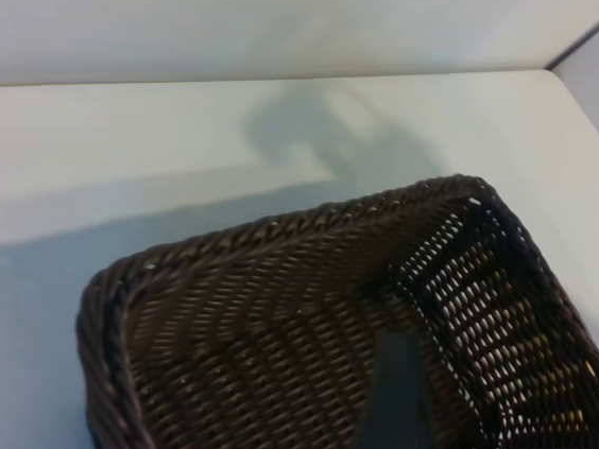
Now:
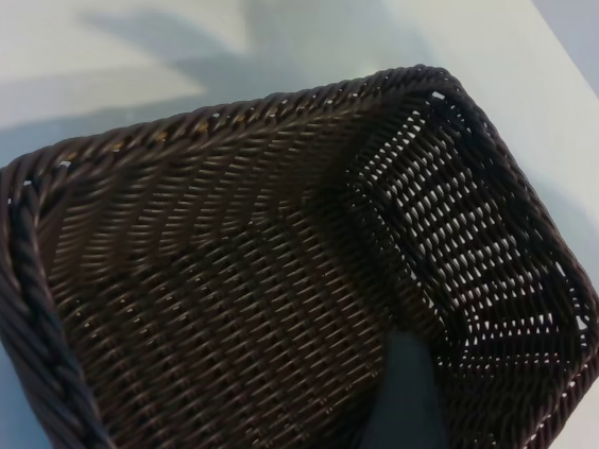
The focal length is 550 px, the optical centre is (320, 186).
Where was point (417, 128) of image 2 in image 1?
[455, 230]
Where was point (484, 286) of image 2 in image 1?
[518, 381]
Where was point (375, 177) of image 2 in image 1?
[416, 272]
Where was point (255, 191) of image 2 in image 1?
[304, 285]
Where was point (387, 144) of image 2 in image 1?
[426, 243]
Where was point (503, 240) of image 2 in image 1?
[536, 338]
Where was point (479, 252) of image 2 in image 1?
[513, 348]
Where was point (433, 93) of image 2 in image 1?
[470, 199]
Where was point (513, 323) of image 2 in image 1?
[545, 419]
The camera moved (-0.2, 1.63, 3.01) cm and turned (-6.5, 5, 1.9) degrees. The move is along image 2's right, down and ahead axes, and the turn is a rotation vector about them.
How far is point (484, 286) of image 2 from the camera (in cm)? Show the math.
Same point in image 1: (518, 381)
Lens distortion: small
With the camera's turn undone = (518, 381) rotated by (6.5, -5, -1.9) degrees = (465, 304)
Parallax in x = 465 − 484 = -19 px
Pixels from centre = 465 − 320 = 145 px
Depth = (focal length × move right − pixels from centre × move ahead) ÷ parallax = (550 × (-0.2) − 145 × 3.01) ÷ (-19) = (-110 − 436.45) ÷ (-19) = -546.45 ÷ (-19) = 28.8 cm
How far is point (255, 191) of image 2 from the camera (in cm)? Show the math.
Same point in image 1: (304, 285)
Lens distortion: small
With the camera's turn undone = (304, 285) rotated by (6.5, -5, -1.9) degrees = (258, 223)
Parallax in y = 223 − 191 = 32 px
Pixels from centre = 223 − 186 = 37 px
Depth = (focal length × move down − pixels from centre × move ahead) ÷ parallax = (550 × 1.63 − 37 × 3.01) ÷ 32 = (896.5 − 111.37) ÷ 32 = 785.13 ÷ 32 = 24.5 cm
